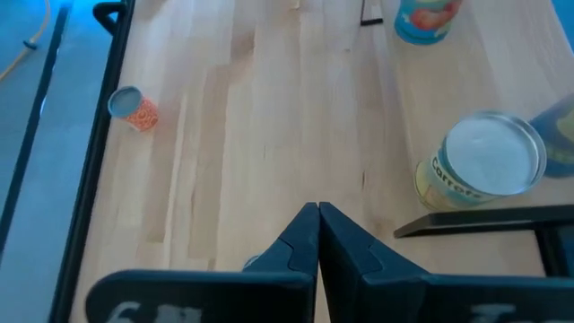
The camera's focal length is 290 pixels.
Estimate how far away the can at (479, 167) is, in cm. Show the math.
Real size ~ 6.4 cm
Opposite edges: (466, 119), (489, 200)
Apparent size = sqrt((489 - 466)**2 + (200 - 119)**2) = 84 px
Distance from the camera = focal length * real size / apparent size = 290 * 6.4 / 84 = 22.1 cm
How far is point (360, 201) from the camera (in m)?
0.458
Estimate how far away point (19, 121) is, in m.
1.785
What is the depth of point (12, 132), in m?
1.768
